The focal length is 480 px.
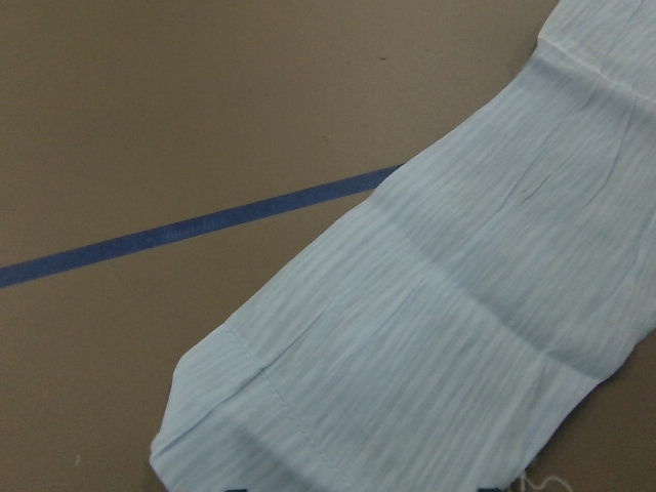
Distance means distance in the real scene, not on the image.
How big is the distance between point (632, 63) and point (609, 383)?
0.204 meters

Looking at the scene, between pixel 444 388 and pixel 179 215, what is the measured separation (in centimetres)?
13.9

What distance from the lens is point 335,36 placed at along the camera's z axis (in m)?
0.288

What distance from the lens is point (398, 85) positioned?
27.1 cm

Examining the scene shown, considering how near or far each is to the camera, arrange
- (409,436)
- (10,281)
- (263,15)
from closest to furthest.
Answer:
(409,436) → (10,281) → (263,15)

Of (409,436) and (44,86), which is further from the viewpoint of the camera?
(44,86)

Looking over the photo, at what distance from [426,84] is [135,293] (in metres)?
0.191

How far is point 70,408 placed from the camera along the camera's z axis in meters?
0.180

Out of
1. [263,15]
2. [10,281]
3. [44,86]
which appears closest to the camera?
[10,281]

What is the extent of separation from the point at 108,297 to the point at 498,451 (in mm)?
168

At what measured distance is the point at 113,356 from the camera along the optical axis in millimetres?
191

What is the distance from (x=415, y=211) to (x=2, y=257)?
186 mm

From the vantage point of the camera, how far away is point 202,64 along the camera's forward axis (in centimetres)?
27.2

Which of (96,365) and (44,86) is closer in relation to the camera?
(96,365)

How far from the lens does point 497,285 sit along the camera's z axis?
210 mm

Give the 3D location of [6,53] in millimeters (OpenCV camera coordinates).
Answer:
(-183, -111, 269)

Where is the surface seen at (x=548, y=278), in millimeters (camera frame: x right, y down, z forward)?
(99, 13, 213)

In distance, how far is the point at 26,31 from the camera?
27.8 centimetres

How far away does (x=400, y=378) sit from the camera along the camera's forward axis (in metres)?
0.188

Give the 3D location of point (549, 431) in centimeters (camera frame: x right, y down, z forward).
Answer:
(8.5, 7.0, 18.2)

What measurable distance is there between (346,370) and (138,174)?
0.453ft

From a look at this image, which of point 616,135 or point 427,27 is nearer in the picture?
point 616,135

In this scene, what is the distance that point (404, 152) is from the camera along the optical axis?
0.815 ft
